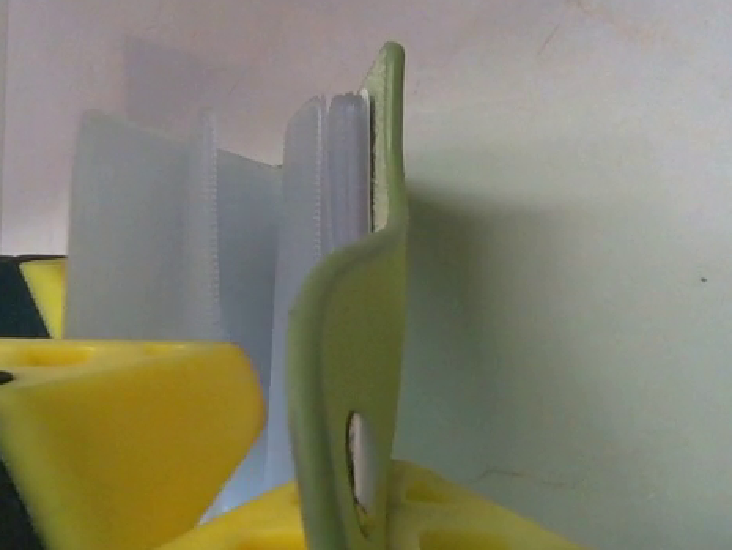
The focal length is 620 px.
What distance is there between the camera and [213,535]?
71 mm

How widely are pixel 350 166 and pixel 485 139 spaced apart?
0.040 meters

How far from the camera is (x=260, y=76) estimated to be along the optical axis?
0.647 ft

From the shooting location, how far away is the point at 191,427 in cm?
8.7

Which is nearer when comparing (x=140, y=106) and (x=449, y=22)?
(x=449, y=22)

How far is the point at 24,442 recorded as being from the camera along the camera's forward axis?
69 mm

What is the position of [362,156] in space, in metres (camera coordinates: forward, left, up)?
(0.097, 0.000, 0.018)

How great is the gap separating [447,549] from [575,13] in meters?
0.092

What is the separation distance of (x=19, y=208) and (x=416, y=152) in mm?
473

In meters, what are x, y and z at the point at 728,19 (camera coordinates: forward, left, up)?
(0.090, -0.053, 0.037)

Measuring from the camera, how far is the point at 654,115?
98mm

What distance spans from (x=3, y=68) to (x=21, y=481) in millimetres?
681

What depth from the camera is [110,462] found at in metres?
0.076

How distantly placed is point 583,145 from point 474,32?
0.125ft

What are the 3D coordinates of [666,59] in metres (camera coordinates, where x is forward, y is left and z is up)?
(0.097, -0.047, 0.034)

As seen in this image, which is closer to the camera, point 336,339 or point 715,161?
point 336,339

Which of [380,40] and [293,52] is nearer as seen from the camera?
[380,40]

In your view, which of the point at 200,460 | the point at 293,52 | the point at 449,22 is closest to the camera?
the point at 200,460

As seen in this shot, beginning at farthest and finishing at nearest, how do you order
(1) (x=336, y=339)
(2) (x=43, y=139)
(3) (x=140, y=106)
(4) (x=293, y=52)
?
1. (2) (x=43, y=139)
2. (3) (x=140, y=106)
3. (4) (x=293, y=52)
4. (1) (x=336, y=339)

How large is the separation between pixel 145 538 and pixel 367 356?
40mm

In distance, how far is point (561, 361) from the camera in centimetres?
11.0

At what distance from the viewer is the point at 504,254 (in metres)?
0.120

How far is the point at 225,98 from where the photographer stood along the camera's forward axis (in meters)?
0.216
